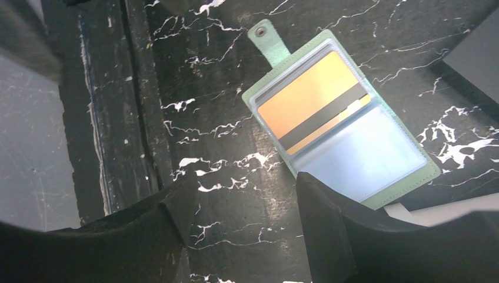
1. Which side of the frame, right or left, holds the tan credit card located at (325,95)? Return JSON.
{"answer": "right"}
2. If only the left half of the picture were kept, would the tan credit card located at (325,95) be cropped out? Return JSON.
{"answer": "yes"}
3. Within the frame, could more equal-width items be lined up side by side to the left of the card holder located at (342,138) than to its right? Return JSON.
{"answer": "yes"}
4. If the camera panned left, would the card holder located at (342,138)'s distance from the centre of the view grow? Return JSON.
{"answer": "yes"}
